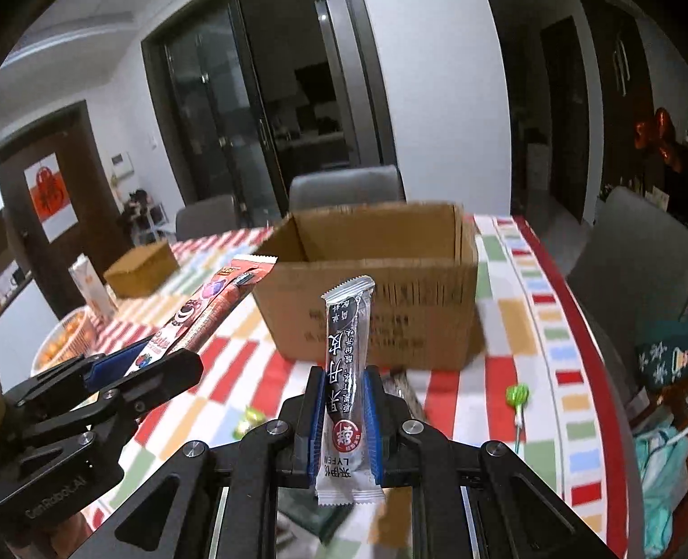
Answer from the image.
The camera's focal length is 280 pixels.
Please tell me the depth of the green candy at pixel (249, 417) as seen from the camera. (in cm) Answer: 27.7 cm.
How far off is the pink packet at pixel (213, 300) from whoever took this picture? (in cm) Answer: 13.8 cm.
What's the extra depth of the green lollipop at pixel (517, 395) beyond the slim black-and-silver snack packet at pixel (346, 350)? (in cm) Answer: 10.6 cm.
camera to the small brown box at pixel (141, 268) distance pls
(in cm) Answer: 59.9 cm.
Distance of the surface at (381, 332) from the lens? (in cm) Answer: 27.6 cm.
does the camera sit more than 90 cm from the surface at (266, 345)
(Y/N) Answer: N.
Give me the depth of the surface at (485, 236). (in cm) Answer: 53.7 cm.
